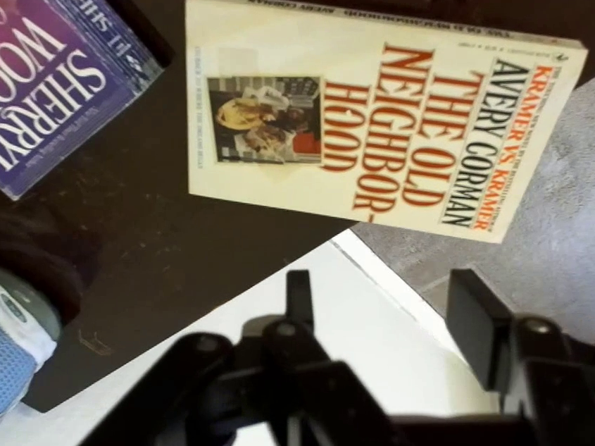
I need the width of the Old Neighborhood paperback. Roughly is fine. Tell me briefly.
The span of the Old Neighborhood paperback from edge to edge is 11 centimeters.
What is the length of the Old Neighborhood paperback at its widest or tallest, whichever is longer? Roughly is fine. Tell me briefly.
Physically, the Old Neighborhood paperback is about 18 centimeters in length.
